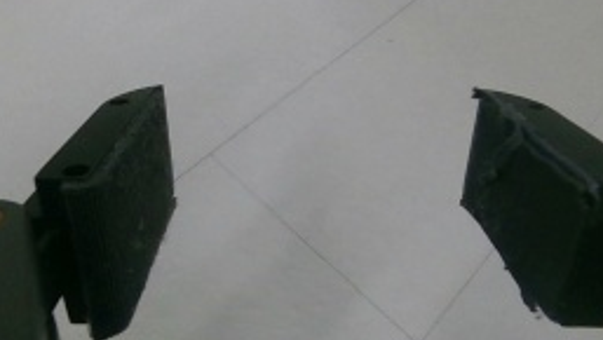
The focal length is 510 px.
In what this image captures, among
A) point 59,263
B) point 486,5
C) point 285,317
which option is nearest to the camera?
point 59,263

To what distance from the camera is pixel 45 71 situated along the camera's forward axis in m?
0.190

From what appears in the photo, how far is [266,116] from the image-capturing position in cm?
19.2

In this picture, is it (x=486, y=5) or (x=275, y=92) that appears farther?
(x=486, y=5)

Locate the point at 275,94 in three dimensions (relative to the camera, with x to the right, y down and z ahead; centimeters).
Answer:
(-1.0, -2.9, 19.8)

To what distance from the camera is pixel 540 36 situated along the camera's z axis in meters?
0.233

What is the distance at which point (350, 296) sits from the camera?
15.9 centimetres

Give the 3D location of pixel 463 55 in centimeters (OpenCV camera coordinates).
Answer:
(6.9, -4.9, 22.0)

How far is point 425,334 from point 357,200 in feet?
0.160

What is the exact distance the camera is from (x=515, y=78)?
217mm

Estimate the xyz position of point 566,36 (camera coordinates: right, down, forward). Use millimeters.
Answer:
(120, -61, 235)

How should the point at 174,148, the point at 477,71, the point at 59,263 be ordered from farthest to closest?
the point at 477,71, the point at 174,148, the point at 59,263

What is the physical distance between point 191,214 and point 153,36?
0.083 metres

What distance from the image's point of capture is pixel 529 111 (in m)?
0.099

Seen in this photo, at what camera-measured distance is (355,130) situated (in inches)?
7.59

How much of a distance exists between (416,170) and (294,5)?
0.093 m

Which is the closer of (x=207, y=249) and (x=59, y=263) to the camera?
(x=59, y=263)

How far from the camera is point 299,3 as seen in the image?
0.226m

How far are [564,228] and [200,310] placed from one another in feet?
0.345

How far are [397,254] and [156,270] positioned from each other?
7.8cm

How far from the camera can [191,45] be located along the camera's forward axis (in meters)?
0.206

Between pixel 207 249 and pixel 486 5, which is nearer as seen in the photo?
pixel 207 249

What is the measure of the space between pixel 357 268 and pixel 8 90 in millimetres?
142
